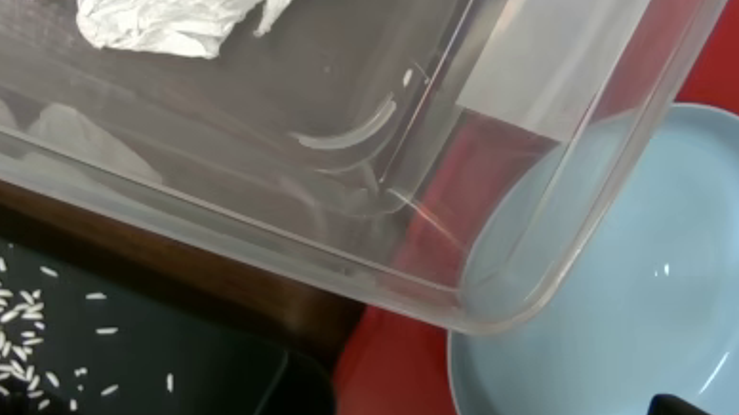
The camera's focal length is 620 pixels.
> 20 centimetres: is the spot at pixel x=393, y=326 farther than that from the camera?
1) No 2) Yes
2
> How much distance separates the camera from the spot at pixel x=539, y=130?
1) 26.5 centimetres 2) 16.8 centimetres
2
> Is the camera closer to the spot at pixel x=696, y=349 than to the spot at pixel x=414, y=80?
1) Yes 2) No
2
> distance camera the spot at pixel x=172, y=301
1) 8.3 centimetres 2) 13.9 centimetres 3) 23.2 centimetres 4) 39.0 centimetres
3
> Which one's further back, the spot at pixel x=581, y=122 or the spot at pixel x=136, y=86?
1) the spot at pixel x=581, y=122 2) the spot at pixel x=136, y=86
2
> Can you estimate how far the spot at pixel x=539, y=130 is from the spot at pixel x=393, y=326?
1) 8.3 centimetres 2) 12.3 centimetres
2
